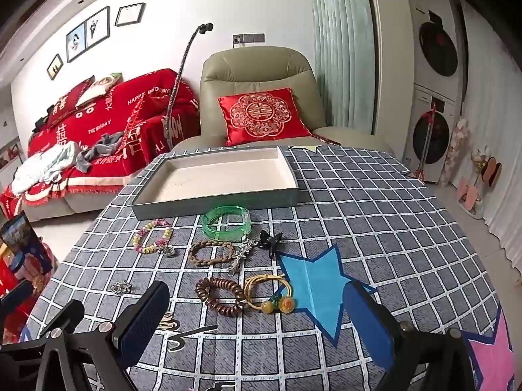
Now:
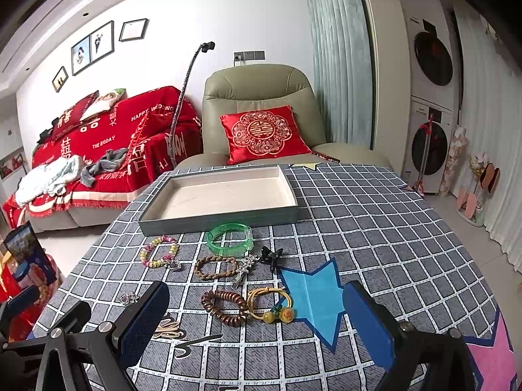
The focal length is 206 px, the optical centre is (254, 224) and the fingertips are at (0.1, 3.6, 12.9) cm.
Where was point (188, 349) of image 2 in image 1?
[182, 341]
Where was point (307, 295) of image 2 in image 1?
[308, 284]
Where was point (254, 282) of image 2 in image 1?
[252, 269]
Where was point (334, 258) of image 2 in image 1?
[336, 244]
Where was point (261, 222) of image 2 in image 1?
[259, 204]
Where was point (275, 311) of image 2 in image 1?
[274, 301]
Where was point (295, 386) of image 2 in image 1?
[295, 382]
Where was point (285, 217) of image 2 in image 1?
[285, 200]
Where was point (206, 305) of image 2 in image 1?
[200, 294]
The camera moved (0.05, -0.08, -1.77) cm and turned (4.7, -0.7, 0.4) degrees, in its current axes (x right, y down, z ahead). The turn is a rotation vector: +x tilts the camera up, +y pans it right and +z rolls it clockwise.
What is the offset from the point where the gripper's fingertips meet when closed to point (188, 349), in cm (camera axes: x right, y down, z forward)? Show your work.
Same point in image 1: (182, 341)
Lens distortion: too large to triangulate
Estimated depth ~ 18.4 cm
Right of the camera ~ -7.1 cm
Down from the camera ~ 13.5 cm
Offset = (right, down, depth) - fingertips = (-7.1, 13.5, 18.4) - (0.1, 3.6, 12.9) = (-7.2, 9.9, 5.5) cm
Between the fingers? no
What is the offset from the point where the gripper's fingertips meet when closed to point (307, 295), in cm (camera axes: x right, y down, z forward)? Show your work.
Same point in image 1: (308, 284)
Lens distortion: small
With the camera's turn undone = (308, 284) rotated by (-4.7, 0.7, -0.4) degrees = (313, 303)
Parallax in y = 303 - 295 = 8 px, too small to triangulate
Estimated depth ~ 23.6 cm
Right of the camera ~ 6.4 cm
Down from the camera ~ 8.7 cm
Offset = (right, down, depth) - fingertips = (6.4, 8.7, 23.6) - (0.1, 3.6, 12.9) = (6.3, 5.1, 10.7) cm
Between the fingers? no
